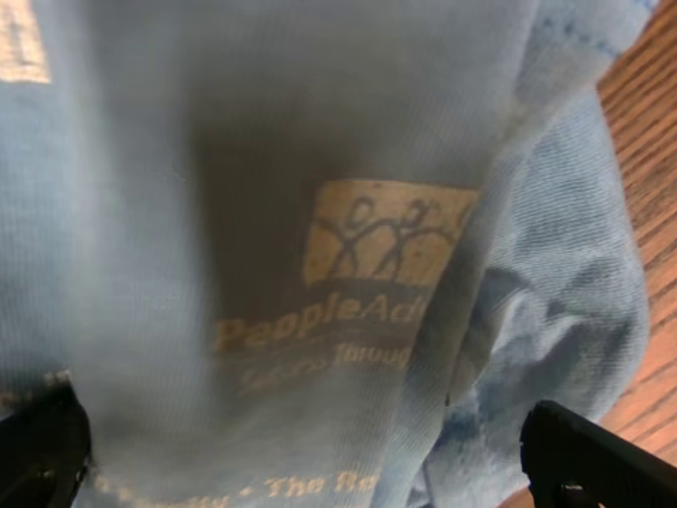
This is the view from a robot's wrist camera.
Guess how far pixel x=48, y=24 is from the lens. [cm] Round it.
7 centimeters.
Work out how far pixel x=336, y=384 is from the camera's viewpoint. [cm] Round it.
Around 11 centimeters.
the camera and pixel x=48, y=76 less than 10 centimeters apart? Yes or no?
yes
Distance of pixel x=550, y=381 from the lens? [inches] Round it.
Close to 4 inches.
